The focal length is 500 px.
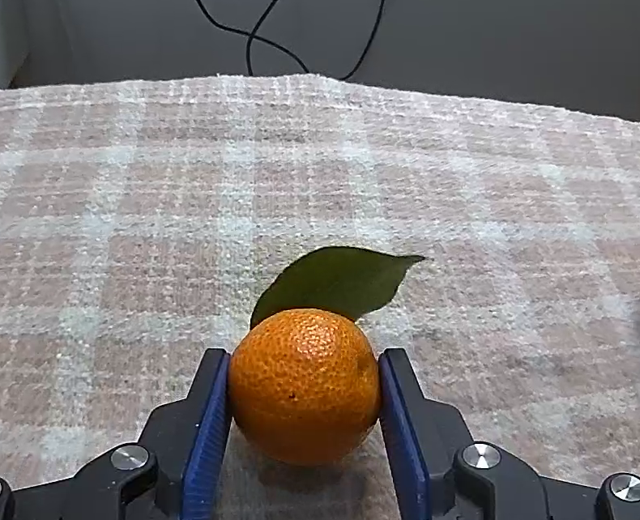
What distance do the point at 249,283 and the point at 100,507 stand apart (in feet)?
0.325

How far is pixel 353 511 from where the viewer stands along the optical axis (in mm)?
121

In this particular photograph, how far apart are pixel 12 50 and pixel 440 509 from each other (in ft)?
1.719

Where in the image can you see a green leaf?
(336, 284)

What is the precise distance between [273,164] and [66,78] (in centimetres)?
41.7

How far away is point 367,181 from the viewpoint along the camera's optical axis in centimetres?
19.4

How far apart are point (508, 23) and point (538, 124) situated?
13.09 inches

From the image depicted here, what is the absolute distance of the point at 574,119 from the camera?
0.257 m

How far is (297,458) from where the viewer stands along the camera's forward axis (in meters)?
0.107

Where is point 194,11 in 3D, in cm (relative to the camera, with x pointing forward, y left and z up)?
(42.8, 12.1, 23.9)

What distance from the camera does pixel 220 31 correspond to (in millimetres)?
451

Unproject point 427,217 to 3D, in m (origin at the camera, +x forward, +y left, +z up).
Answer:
(0.188, -0.041, 0.016)

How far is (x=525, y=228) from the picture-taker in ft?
0.633

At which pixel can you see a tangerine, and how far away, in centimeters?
[305, 385], 10.2 centimeters

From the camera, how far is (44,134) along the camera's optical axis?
185 mm

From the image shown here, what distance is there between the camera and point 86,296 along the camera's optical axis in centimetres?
14.6

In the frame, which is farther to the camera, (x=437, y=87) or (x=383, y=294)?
(x=437, y=87)

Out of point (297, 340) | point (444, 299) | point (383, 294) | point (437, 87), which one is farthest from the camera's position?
point (437, 87)

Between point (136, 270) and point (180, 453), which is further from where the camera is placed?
point (136, 270)

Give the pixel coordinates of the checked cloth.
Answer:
[73, 264]
